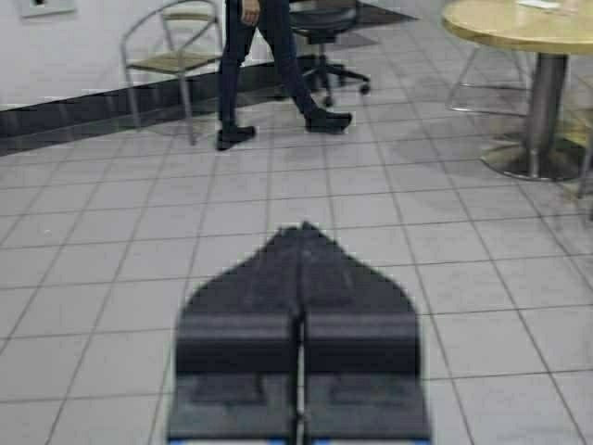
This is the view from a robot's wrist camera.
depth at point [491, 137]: 290.6 centimetres.
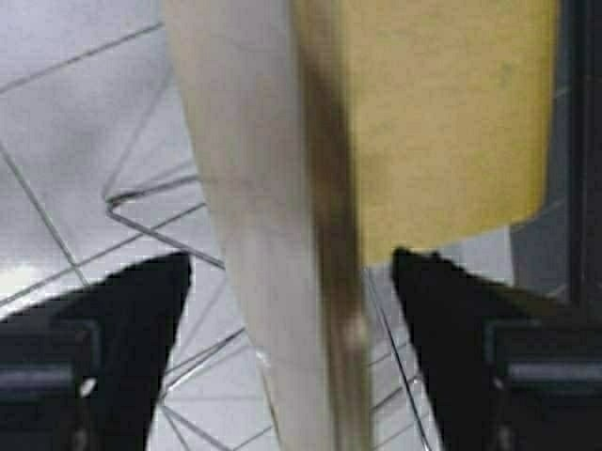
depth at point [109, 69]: 80.3 centimetres.
